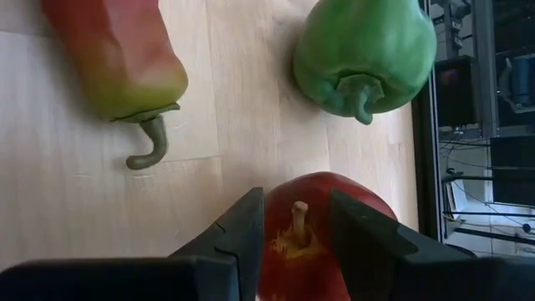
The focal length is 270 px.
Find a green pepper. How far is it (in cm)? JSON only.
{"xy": [364, 54], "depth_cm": 13.7}
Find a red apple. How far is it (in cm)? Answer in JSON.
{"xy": [302, 277], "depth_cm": 10.8}
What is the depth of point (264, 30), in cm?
16.9
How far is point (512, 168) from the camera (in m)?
2.312
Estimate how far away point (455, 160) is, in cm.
261.5
